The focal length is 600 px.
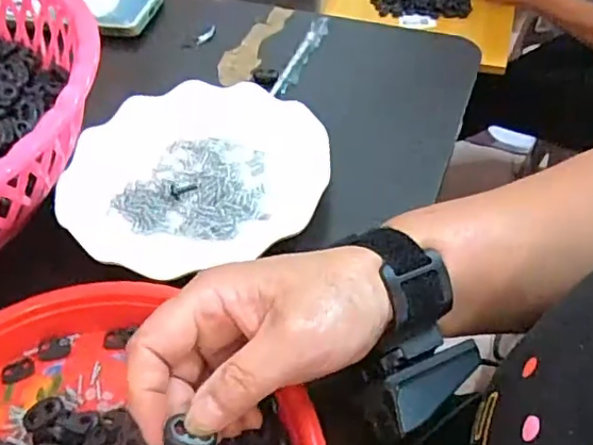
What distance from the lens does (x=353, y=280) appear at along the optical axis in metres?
0.269

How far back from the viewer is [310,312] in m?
0.252

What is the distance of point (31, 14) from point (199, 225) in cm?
21.8

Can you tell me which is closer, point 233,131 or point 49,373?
point 49,373

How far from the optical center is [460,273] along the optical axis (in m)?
0.302

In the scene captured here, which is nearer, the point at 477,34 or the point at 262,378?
the point at 262,378

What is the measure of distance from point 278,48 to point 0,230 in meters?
0.300

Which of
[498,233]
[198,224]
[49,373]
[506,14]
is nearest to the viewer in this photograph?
[498,233]

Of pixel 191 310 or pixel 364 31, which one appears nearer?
pixel 191 310

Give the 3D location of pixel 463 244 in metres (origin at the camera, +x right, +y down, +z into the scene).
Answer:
(0.083, 0.011, 0.300)

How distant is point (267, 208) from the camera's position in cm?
41.6

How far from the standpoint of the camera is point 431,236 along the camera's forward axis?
30.2 cm

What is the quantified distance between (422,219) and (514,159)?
1.176 meters

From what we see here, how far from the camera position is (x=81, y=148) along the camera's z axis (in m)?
0.441

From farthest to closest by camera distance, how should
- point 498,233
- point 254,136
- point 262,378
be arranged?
1. point 254,136
2. point 498,233
3. point 262,378

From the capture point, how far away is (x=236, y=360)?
251mm

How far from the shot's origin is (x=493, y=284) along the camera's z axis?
0.306m

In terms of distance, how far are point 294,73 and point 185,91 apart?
101 millimetres

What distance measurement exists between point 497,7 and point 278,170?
2.427 feet

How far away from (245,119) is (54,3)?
0.530 feet

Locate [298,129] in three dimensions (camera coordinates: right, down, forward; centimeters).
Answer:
(0.2, -7.0, 45.2)

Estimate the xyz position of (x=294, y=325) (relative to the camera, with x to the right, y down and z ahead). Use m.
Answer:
(-0.001, 0.043, 0.249)

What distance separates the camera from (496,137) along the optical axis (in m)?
1.422
